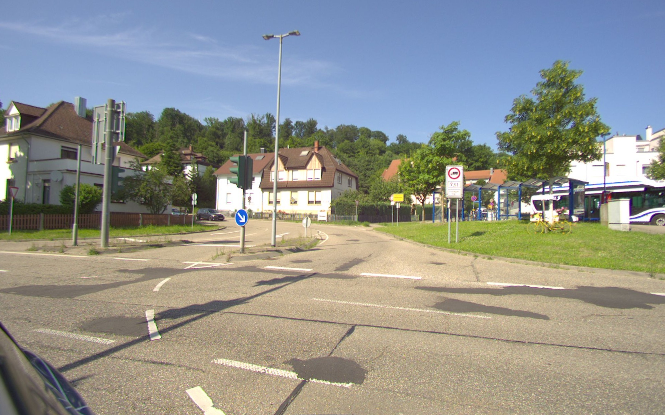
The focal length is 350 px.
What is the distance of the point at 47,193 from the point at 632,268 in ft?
119

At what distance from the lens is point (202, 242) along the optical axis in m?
20.0

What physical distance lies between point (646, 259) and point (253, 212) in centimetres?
4718

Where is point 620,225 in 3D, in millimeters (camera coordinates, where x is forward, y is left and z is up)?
(16053, -13636, -876)

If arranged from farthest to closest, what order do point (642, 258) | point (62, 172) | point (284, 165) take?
point (284, 165)
point (62, 172)
point (642, 258)

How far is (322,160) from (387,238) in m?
28.4

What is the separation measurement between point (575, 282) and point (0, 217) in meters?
29.0

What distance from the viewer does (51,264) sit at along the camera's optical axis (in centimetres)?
1101

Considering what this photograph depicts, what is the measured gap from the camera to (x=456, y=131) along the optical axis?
2490 cm

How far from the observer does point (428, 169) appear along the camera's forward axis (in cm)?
2463

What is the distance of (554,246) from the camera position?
1291 cm

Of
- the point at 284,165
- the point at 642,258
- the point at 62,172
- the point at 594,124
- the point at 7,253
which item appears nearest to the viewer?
the point at 642,258

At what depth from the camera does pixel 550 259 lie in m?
10.9

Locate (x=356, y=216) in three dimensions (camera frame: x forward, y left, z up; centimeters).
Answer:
(4404, -378, -126)

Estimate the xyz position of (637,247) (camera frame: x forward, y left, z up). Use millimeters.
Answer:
(11776, -10552, -1371)

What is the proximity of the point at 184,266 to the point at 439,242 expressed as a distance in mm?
12464

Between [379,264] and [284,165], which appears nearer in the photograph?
[379,264]

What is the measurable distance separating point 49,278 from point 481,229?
20475mm

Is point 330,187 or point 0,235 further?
point 330,187

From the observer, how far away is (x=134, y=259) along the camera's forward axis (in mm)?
12500

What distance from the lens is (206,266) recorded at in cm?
1063

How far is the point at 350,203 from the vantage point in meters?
45.1

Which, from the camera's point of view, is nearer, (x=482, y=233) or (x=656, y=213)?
(x=482, y=233)
